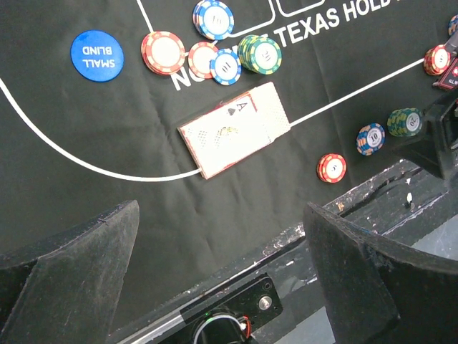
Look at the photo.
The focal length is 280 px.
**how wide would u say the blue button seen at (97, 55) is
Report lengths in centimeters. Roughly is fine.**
5 cm

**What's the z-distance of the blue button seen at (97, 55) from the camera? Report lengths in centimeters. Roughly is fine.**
28 cm

